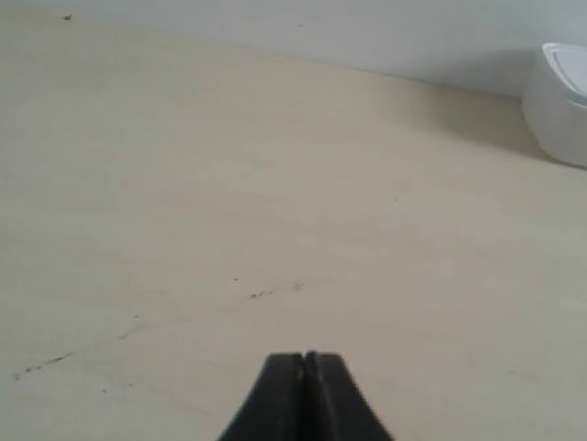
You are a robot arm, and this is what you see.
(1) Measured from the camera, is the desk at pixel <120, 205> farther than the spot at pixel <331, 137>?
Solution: no
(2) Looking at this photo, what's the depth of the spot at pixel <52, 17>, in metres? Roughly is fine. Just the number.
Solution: 0.65
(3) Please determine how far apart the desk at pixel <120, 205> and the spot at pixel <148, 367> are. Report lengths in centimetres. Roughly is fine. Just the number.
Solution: 14
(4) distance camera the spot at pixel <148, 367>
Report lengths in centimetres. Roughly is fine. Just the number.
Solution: 32
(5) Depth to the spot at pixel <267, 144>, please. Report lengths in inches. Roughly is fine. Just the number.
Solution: 20
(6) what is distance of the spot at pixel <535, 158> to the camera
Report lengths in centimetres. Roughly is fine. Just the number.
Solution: 56
